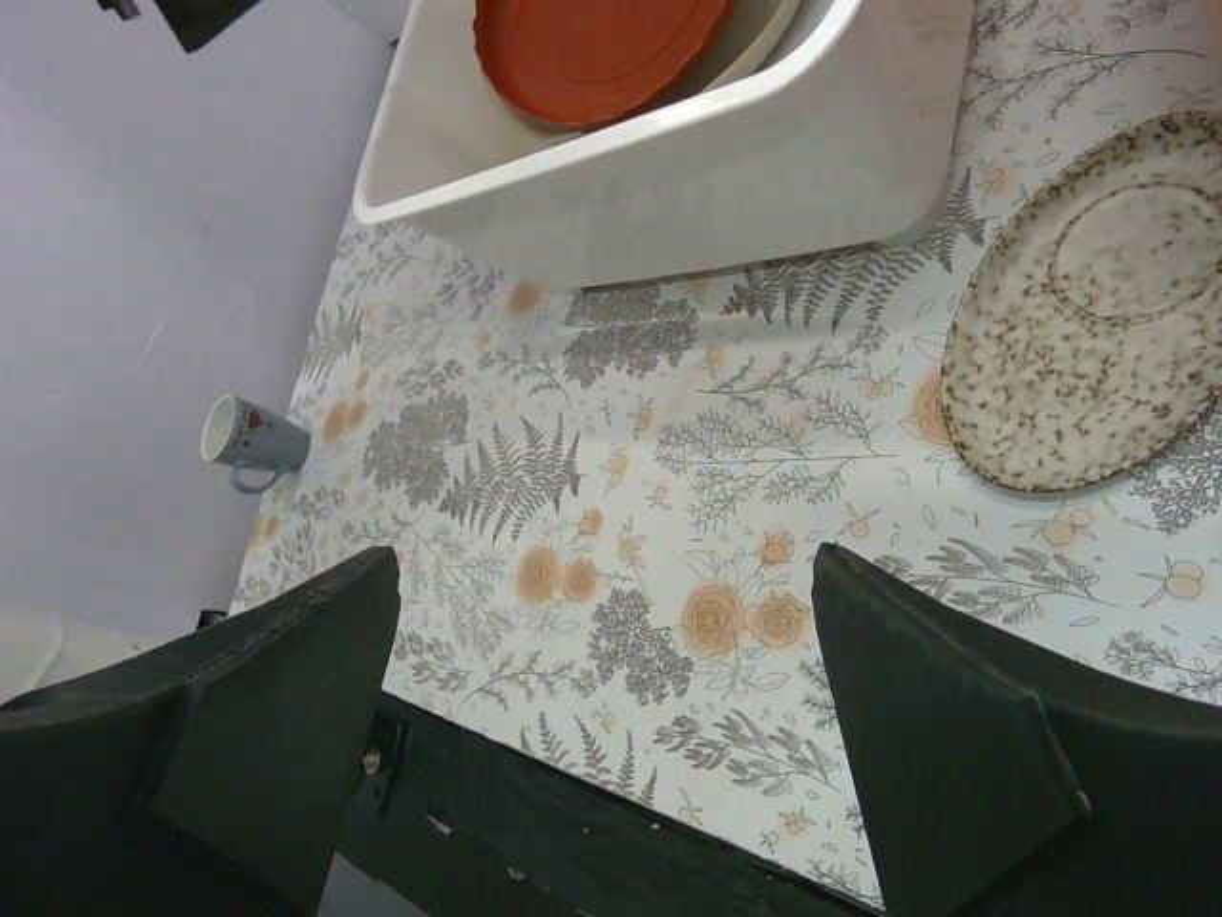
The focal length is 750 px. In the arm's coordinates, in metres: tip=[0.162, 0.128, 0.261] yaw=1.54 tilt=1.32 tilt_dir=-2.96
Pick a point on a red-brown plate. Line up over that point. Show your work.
Red-brown plate: pixel (569, 62)
Spot straight below the gripper: (979, 671)
Error right in the image ≈ -0.119 m
Error up in the image ≈ 0.321 m
Image right, in the arm's axes = (cos(yaw), sin(yaw)) = (cos(1.54), sin(1.54)) = (0.031, 1.000)
Image up, in the arm's axes = (-sin(yaw), cos(yaw)) = (-1.000, 0.031)
Move = error right * image right + error up * image up = -0.119 * (0.031, 1.000) + 0.321 * (-1.000, 0.031) = (-0.325, -0.109) m
Target = tip + move = (0.162, 0.128) + (-0.325, -0.109) = (-0.163, 0.019) m
Distance to move = sqrt((-0.325)^2 + (-0.109)^2) = 0.343 m
Already lined up (within 0.02 m)? 0.343 >= 0.02, so no
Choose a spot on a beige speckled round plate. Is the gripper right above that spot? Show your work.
Beige speckled round plate: pixel (1083, 348)
Spot straight below the gripper: (979, 671)
Error right in the image ≈ 0.068 m
Error up in the image ≈ 0.134 m
Image right, in the arm's axes = (cos(yaw), sin(yaw)) = (cos(1.54), sin(1.54)) = (0.031, 1.000)
Image up, in the arm's axes = (-sin(yaw), cos(yaw)) = (-1.000, 0.031)
Move = error right * image right + error up * image up = 0.068 * (0.031, 1.000) + 0.134 * (-1.000, 0.031) = (-0.132, 0.072) m
Target = tip + move = (0.162, 0.128) + (-0.132, 0.072) = (0.030, 0.200) m
Distance to move = sqrt((-0.132)^2 + 0.072^2) = 0.150 m
Lined up (within 0.02 m)? 0.150 >= 0.02, so no
